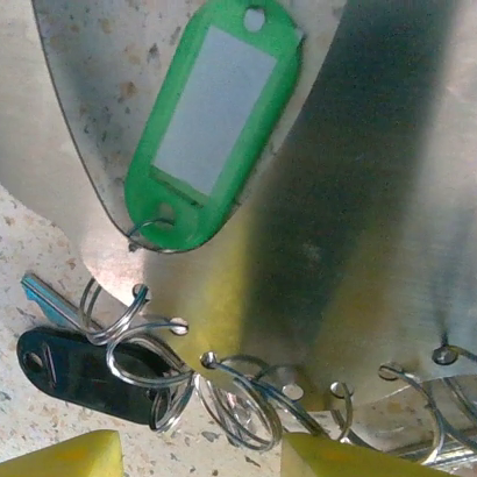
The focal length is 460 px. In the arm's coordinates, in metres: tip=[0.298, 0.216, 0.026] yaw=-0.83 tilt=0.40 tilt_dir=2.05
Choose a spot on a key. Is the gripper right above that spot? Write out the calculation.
Key: pixel (49, 300)
Going straight down, the gripper lands at: (230, 405)
Gap right in the picture ≈ -0.050 m
Gap up in the picture ≈ 0.020 m
Picture right, in the arm's axes = (cos(yaw), sin(yaw)) = (cos(-0.83), sin(-0.83)) = (0.675, -0.738)
Picture up, in the arm's axes = (-sin(yaw), cos(yaw)) = (0.738, 0.675)
Move = gap right × picture right + gap up × picture up = -0.050 × (0.675, -0.738) + 0.020 × (0.738, 0.675) = (-0.019, 0.050) m
New position = tip + move = (0.298, 0.216) + (-0.019, 0.050) = (0.279, 0.266) m
Length of the move = √((-0.019)² + 0.050²) = 0.053 m
Lined up (within 0.02 m)? 0.053 ≥ 0.02, so no
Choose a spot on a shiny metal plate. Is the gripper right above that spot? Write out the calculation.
Shiny metal plate: pixel (381, 233)
Going straight down, the gripper lands at: (230, 405)
Gap right in the picture ≈ 0.028 m
Gap up in the picture ≈ 0.045 m
Picture right, in the arm's axes = (cos(yaw), sin(yaw)) = (cos(-0.83), sin(-0.83)) = (0.675, -0.738)
Picture up, in the arm's axes = (-sin(yaw), cos(yaw)) = (0.738, 0.675)
Move = gap right × picture right + gap up × picture up = 0.028 × (0.675, -0.738) + 0.045 × (0.738, 0.675) = (0.052, 0.010) m
New position = tip + move = (0.298, 0.216) + (0.052, 0.010) = (0.350, 0.226) m
Length of the move = √(0.052² + 0.010²) = 0.053 m
Lined up (within 0.02 m)? 0.053 ≥ 0.02, so no
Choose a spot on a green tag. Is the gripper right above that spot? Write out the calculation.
Green tag: pixel (212, 122)
Going straight down, the gripper lands at: (230, 405)
Gap right in the picture ≈ -0.004 m
Gap up in the picture ≈ 0.063 m
Picture right, in the arm's axes = (cos(yaw), sin(yaw)) = (cos(-0.83), sin(-0.83)) = (0.675, -0.738)
Picture up, in the arm's axes = (-sin(yaw), cos(yaw)) = (0.738, 0.675)
Move = gap right × picture right + gap up × picture up = -0.004 × (0.675, -0.738) + 0.063 × (0.738, 0.675) = (0.044, 0.045) m
New position = tip + move = (0.298, 0.216) + (0.044, 0.045) = (0.342, 0.261) m
Length of the move = √(0.044² + 0.045²) = 0.063 m
Lined up (within 0.02 m)? 0.063 ≥ 0.02, so no
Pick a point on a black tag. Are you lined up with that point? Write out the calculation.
Black tag: pixel (90, 372)
Going straight down, the gripper lands at: (230, 405)
Gap right in the picture ≈ -0.038 m
Gap up in the picture ≈ 0.003 m
Picture right, in the arm's axes = (cos(yaw), sin(yaw)) = (cos(-0.83), sin(-0.83)) = (0.675, -0.738)
Picture up, in the arm's axes = (-sin(yaw), cos(yaw)) = (0.738, 0.675)
Move = gap right × picture right + gap up × picture up = -0.038 × (0.675, -0.738) + 0.003 × (0.738, 0.675) = (-0.023, 0.030) m
New position = tip + move = (0.298, 0.216) + (-0.023, 0.030) = (0.275, 0.246) m
Length of the move = √((-0.023)² + 0.030²) = 0.038 m
Lined up (within 0.02 m)? 0.038 ≥ 0.02, so no
